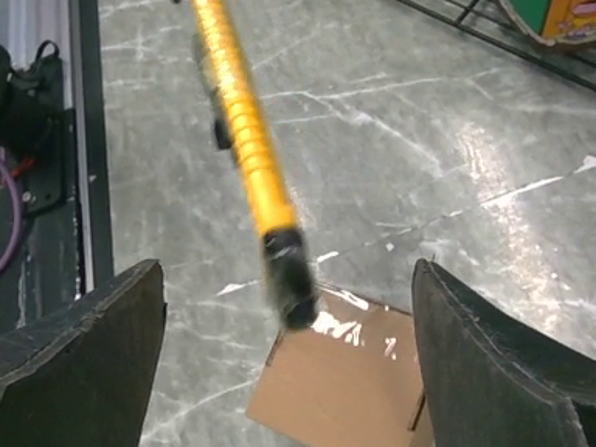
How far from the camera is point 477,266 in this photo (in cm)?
44.9

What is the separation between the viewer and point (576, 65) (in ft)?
1.539

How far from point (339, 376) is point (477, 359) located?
312 millimetres

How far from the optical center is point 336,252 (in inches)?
19.50

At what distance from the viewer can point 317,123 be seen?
544mm

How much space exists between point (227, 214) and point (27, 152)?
9.99 inches

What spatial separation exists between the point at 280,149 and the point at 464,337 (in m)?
0.458

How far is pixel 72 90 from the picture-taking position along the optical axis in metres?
0.686

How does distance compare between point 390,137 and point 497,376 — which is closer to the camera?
point 497,376

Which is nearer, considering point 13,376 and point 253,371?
point 13,376

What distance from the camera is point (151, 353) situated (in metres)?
0.137

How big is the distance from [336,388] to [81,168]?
15.22 inches

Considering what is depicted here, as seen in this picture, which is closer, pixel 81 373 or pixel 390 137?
pixel 81 373

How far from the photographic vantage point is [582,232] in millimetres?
429

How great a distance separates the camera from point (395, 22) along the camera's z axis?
1.801ft

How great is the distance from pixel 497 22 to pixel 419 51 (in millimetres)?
69

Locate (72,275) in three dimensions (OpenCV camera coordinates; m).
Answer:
(-0.216, 0.049, 0.588)

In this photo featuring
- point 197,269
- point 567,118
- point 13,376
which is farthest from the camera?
point 197,269

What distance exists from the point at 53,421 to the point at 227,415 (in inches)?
16.32

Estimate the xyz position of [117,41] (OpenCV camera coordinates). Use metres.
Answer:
(-0.205, -0.207, 0.686)

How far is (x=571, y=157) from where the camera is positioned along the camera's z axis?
0.449 m

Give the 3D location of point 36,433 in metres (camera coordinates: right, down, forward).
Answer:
(-0.035, 0.028, 0.083)

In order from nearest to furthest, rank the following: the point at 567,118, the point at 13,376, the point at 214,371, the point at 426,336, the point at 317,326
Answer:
the point at 13,376 < the point at 426,336 < the point at 317,326 < the point at 567,118 < the point at 214,371
